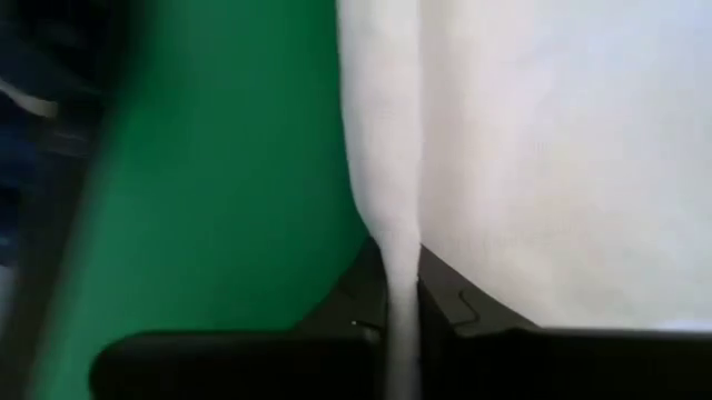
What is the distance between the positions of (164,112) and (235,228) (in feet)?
0.195

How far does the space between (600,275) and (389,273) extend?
4.10 inches

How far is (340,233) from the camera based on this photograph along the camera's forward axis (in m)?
0.144

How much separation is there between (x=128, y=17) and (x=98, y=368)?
5.87 inches

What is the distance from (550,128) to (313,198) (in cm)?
10.0

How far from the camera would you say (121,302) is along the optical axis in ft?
0.443

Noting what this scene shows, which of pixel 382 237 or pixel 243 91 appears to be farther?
pixel 243 91

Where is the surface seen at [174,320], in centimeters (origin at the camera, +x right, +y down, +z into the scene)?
(-6.8, 4.5, 13.4)

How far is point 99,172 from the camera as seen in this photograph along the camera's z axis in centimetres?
14.4

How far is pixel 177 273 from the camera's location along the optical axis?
5.45 inches

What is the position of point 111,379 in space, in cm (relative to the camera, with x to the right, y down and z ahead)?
(-2.5, 1.8, 3.6)

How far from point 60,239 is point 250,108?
0.294 feet

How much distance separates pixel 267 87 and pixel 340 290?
11.5cm

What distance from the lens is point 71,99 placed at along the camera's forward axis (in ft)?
0.451

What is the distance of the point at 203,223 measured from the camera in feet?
0.469

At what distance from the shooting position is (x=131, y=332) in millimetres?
132

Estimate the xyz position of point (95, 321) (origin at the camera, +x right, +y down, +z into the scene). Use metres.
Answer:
(-0.097, 0.045, 0.133)

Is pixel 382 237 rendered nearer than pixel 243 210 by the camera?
Yes

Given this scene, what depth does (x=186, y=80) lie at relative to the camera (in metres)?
0.156

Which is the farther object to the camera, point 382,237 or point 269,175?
point 269,175

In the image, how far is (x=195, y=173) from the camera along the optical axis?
5.80 inches
